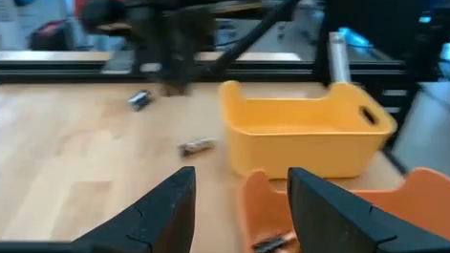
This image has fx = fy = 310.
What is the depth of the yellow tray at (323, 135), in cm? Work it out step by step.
Actual size ≈ 19.0 cm
Opposite edges: (227, 129), (393, 132)
Size in the image = √((393 - 227)² + (132 - 129)²) = 166 px
Depth = focal length × actual size / size in the image = 310 × 19.0 / 166 = 35.5 cm
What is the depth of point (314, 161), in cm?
37.2
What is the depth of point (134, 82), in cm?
61.6
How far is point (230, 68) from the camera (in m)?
0.637
